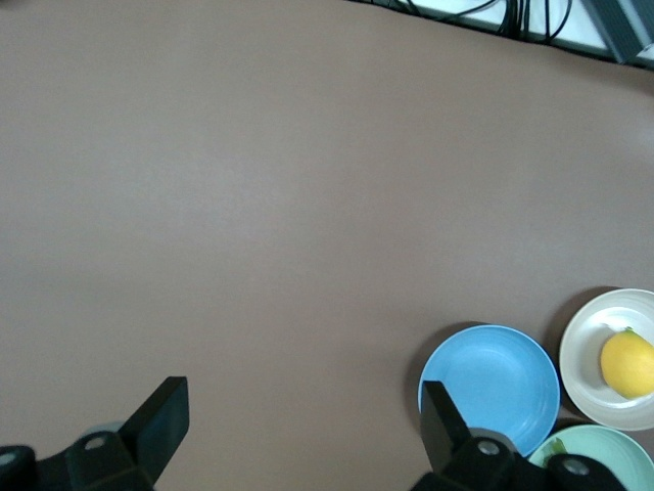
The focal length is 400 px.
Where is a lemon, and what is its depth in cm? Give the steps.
Location: (628, 362)
Opposite edges: (626, 330), (626, 397)
Size in pixels = 397 - 330 = 67 px
Actual size ≈ 8.8 cm
Distance from the camera = focal length * actual size / size in pixels = 400 * 8.8 / 67 = 52.5 cm
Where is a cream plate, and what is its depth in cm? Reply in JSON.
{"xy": [585, 349], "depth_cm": 55.8}
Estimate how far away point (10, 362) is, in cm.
56.1
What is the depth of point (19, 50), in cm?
55.5
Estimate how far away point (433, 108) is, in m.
0.56
